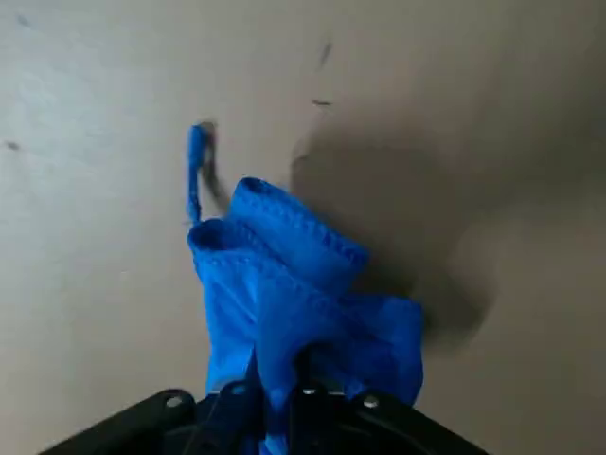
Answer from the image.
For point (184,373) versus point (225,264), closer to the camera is point (225,264).
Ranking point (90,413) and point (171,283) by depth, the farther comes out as point (90,413).
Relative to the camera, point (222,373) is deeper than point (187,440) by six centimetres.
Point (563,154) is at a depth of sixteen centimetres.
